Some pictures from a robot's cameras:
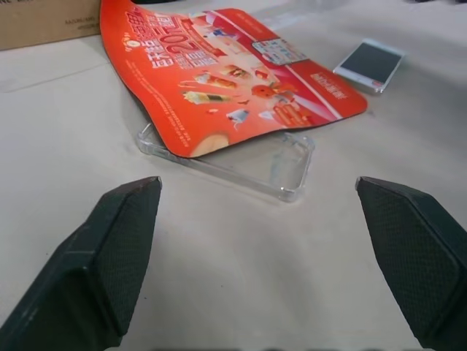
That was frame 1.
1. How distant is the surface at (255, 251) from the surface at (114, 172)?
100 millimeters
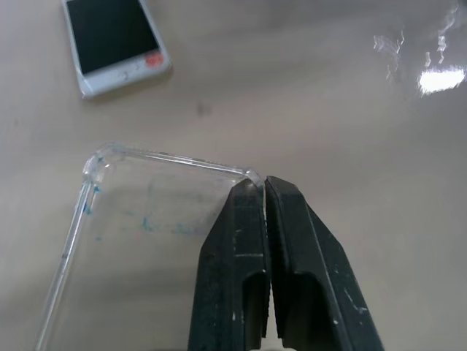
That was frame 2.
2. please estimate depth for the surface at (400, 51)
169 millimeters.
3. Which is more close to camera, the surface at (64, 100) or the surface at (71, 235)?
The nearer one is the surface at (71, 235).
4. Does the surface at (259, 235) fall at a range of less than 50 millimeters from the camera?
no
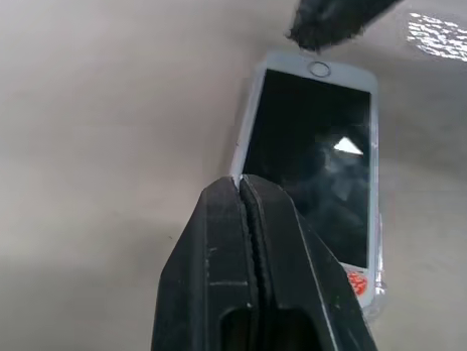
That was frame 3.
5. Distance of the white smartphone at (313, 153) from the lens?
The camera is 161 millimeters from the white smartphone at (313, 153).
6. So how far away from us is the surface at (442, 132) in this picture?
About 191 millimeters from the camera.
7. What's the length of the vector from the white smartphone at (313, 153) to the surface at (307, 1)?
I'd say 60 millimeters.
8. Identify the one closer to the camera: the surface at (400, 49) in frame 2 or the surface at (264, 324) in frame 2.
The surface at (264, 324) in frame 2 is nearer the lens.
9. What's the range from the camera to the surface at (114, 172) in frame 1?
Maybe 182 millimeters.
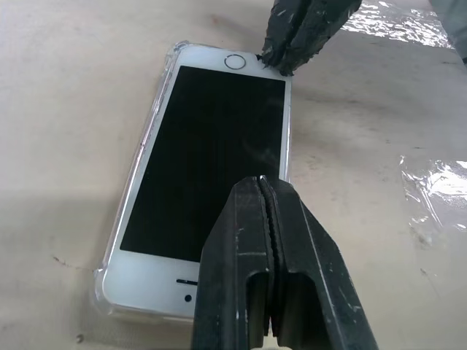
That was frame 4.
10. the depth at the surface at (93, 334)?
Looks like 82 millimeters.
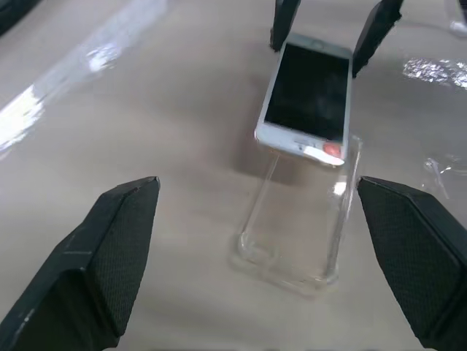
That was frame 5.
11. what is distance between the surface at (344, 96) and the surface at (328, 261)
That's roughly 109 millimeters.
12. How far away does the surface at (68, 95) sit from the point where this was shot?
About 240 millimeters.
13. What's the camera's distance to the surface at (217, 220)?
177 millimeters or so.
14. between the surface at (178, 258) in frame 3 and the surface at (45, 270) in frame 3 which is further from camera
The surface at (45, 270) in frame 3 is deeper.
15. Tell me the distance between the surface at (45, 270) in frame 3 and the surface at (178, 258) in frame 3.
About 73 millimeters, straight-line.
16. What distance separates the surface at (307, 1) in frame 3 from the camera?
Looks like 158 millimeters.
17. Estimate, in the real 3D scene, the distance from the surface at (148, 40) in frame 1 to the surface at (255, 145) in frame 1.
Roughly 178 millimeters in a straight line.
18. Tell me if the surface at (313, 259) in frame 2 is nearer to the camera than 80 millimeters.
yes
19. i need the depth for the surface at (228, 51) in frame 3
About 204 millimeters from the camera.
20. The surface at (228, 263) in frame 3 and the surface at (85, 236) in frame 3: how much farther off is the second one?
Depth difference is 65 millimeters.
